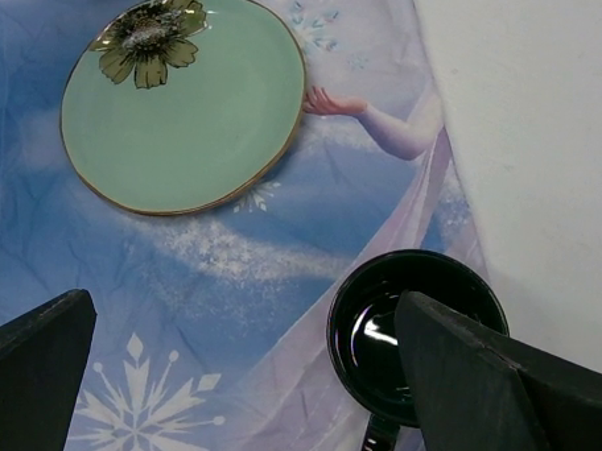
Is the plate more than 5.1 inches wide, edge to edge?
Yes

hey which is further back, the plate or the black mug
plate

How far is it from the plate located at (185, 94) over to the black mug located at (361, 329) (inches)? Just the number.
9.0

